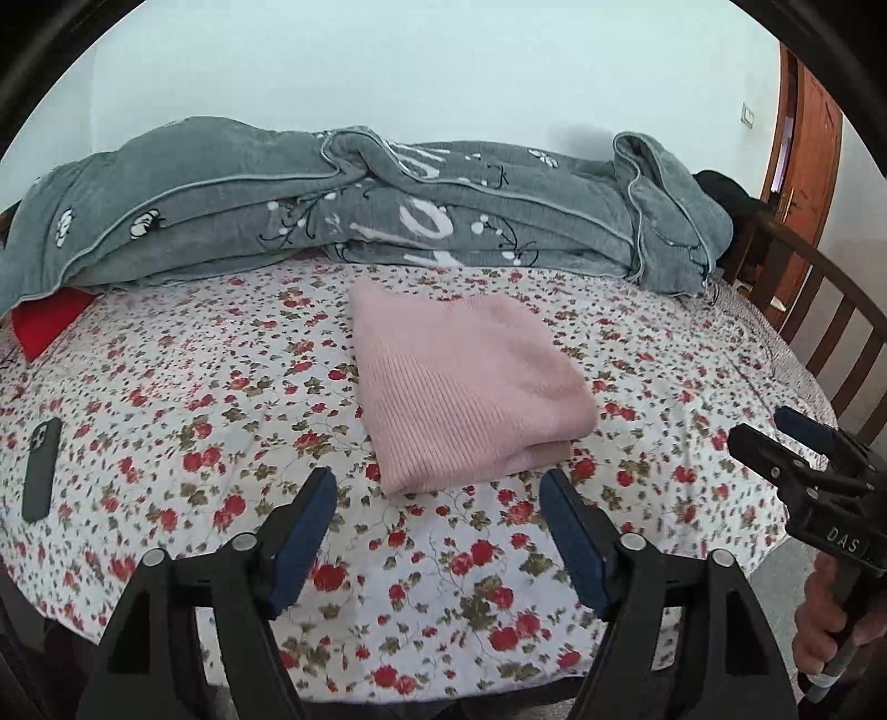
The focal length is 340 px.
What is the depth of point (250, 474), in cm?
25.1
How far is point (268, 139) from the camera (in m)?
0.457
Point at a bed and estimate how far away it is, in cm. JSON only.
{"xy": [167, 399], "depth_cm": 29.5}
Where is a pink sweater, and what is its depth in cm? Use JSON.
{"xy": [466, 388], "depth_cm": 27.2}
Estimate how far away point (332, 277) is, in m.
0.521
